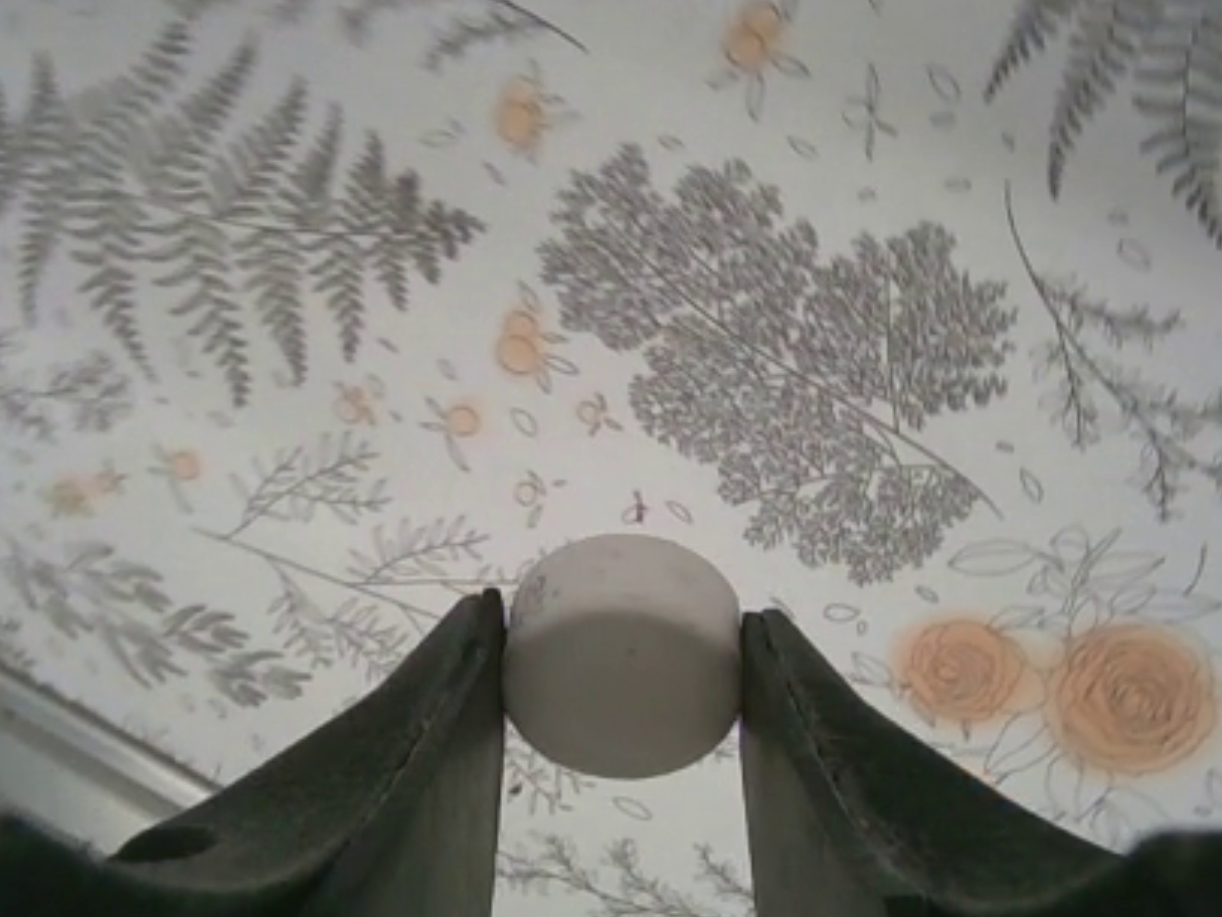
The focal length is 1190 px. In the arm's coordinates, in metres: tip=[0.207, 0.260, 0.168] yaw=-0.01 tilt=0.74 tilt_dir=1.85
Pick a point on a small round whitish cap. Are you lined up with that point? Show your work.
Small round whitish cap: pixel (623, 631)
Going straight down, the gripper lands at: (625, 627)
Error right in the image ≈ 0.004 m
Error up in the image ≈ 0.004 m
Image right, in the arm's axes = (cos(yaw), sin(yaw)) = (cos(-0.01), sin(-0.01)) = (1.000, -0.010)
Image up, in the arm's axes = (-sin(yaw), cos(yaw)) = (0.010, 1.000)
Move = error right * image right + error up * image up = 0.004 * (1.000, -0.010) + 0.004 * (0.010, 1.000) = (0.004, 0.004) m
Goal = tip + move = (0.207, 0.260) + (0.004, 0.004) = (0.211, 0.264) m
Length of the move = sqrt(0.004^2 + 0.004^2) = 0.006 m
Lined up (within 0.02 m)? 0.006 < 0.02, so yes
